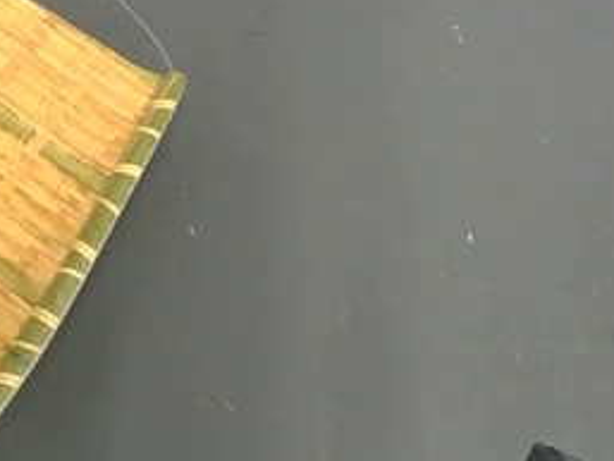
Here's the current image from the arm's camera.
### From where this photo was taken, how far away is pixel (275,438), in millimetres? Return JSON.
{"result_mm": 327}

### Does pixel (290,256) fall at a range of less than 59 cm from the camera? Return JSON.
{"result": true}

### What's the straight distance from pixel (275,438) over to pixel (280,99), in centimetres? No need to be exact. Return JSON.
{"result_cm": 13}

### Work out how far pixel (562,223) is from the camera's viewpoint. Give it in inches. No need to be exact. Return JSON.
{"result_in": 14}

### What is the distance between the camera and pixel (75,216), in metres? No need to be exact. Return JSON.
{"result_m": 0.32}

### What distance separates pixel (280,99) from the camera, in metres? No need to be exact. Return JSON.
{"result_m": 0.37}

